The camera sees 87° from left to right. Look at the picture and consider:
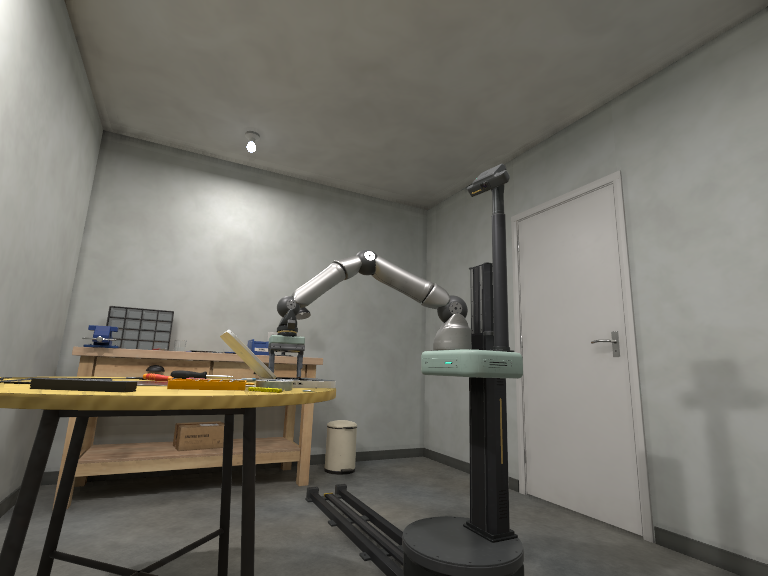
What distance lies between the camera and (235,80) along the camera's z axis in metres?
2.51

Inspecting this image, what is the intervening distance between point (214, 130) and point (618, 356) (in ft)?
10.41

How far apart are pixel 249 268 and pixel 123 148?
4.320 ft

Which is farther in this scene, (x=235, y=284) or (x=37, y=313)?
(x=235, y=284)

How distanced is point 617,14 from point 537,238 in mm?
1401

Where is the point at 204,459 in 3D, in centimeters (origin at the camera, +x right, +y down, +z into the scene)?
(-114.6, 109.5, 256.5)

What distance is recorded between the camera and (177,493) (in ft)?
8.33

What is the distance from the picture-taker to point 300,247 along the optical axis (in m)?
3.68

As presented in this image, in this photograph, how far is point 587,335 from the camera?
2.52 metres

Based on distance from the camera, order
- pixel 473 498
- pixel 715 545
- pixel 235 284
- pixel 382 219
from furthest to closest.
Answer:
pixel 382 219 > pixel 235 284 > pixel 715 545 > pixel 473 498

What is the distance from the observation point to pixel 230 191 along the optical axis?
3.48 metres

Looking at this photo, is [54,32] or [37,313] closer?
[54,32]

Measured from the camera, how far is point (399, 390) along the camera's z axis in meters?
3.91

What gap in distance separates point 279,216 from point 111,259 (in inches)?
52.55

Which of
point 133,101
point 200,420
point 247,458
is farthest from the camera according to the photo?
point 200,420

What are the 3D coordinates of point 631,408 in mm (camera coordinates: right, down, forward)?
(1369, 667, 2223)

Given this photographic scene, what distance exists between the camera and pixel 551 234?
2.86 metres

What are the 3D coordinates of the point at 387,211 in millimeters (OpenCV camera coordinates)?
(36, -797, 4184)

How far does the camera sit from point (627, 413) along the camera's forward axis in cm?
223.9

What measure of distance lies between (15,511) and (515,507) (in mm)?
2481

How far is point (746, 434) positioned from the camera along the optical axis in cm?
177.0

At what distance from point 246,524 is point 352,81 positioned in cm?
239.3

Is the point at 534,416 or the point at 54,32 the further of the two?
the point at 534,416
